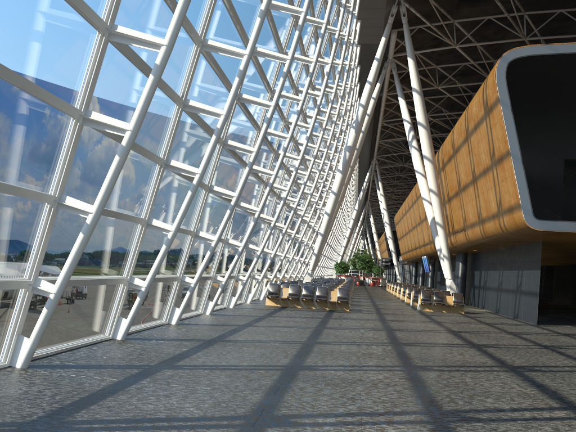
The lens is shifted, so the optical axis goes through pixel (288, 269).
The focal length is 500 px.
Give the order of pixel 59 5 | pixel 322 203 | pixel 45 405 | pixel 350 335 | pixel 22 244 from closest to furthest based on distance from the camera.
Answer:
pixel 45 405 < pixel 59 5 < pixel 22 244 < pixel 350 335 < pixel 322 203

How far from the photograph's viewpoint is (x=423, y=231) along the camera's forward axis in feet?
113

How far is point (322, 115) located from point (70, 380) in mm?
20590

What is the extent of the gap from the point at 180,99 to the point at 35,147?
3566 millimetres

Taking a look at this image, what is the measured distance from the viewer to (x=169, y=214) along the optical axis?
10.1m

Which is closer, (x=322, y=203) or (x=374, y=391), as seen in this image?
(x=374, y=391)

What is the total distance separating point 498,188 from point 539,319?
747 centimetres

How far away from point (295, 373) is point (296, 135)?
1418 centimetres

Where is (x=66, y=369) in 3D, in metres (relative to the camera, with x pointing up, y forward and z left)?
(-1.29, 6.40, 2.85)

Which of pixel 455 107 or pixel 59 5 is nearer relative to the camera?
pixel 59 5

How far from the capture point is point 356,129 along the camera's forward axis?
25.0 metres

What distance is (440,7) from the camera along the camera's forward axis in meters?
28.0

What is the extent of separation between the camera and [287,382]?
646cm

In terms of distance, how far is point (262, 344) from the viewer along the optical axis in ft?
31.1

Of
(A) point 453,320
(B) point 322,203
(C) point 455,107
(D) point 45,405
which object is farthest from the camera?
(C) point 455,107

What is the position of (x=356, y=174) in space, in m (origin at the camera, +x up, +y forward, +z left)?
(10.36, 53.95, -7.44)

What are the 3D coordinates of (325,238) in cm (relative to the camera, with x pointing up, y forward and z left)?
(176, 2813, -215)

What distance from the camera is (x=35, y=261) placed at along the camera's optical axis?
20.8ft

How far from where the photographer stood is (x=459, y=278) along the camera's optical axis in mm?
28928

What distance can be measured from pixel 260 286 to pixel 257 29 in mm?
14592

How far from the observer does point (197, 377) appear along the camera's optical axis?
21.0ft

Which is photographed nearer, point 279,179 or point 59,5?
point 59,5

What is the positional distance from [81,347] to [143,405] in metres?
3.50
